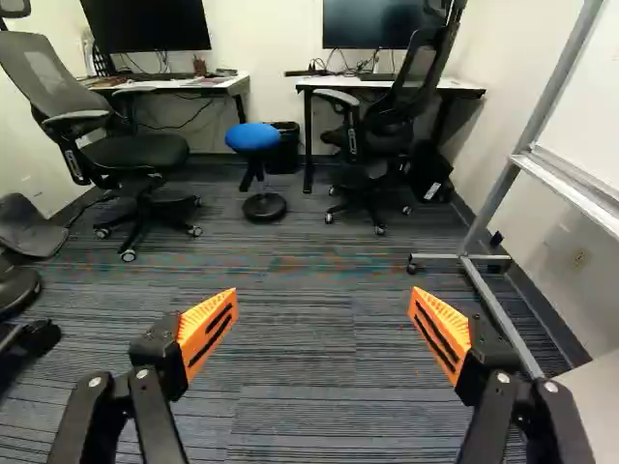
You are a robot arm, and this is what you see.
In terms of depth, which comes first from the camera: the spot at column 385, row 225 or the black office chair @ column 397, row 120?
the black office chair @ column 397, row 120

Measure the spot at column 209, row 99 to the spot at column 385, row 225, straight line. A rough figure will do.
76 inches

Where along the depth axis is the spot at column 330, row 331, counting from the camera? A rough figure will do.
42 inches

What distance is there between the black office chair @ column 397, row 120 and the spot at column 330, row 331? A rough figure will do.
45 inches

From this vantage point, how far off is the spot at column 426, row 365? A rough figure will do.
37 inches

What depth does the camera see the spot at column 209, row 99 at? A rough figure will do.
81 inches

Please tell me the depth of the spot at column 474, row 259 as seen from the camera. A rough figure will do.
51 inches

